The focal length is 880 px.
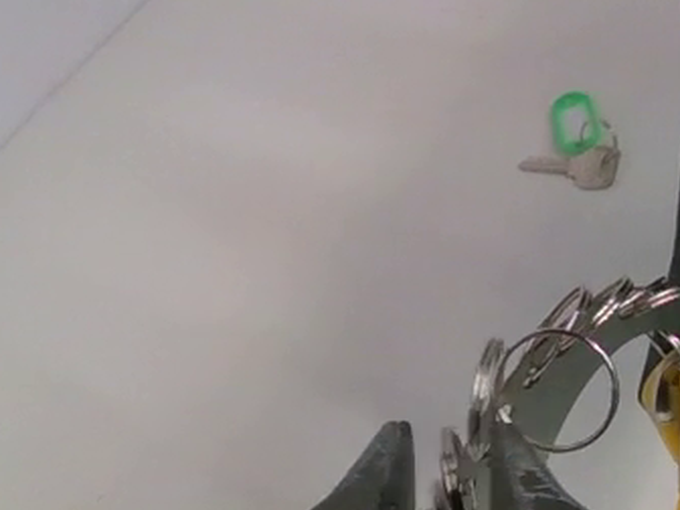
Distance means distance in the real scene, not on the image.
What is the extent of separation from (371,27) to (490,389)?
17.98 inches

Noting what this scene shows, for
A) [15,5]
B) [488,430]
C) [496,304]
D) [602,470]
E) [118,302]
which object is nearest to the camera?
[488,430]

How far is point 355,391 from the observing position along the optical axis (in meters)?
0.408

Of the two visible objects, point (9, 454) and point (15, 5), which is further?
point (15, 5)

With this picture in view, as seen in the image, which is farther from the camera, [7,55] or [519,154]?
[7,55]

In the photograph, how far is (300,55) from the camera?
592 mm

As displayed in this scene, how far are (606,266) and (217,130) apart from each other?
0.919 ft

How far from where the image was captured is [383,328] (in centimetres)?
42.5

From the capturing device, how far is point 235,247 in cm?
50.3

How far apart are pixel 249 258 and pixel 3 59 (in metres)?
0.270

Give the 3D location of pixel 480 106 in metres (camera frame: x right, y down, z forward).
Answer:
(0.080, -0.083, 0.496)

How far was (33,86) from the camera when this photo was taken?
666 millimetres

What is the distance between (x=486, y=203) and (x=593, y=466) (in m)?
0.161

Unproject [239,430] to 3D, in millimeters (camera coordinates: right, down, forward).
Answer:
(-47, 84, 422)

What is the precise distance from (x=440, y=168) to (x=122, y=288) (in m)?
0.194

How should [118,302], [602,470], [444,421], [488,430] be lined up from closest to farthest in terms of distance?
1. [488,430]
2. [602,470]
3. [444,421]
4. [118,302]

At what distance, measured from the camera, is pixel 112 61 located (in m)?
0.676

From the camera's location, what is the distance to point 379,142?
0.509 metres

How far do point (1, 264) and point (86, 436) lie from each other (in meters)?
0.167

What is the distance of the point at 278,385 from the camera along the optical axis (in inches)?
16.90

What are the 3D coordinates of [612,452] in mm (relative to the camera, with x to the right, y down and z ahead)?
(110, 80, 337)

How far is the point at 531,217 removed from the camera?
43.1 centimetres
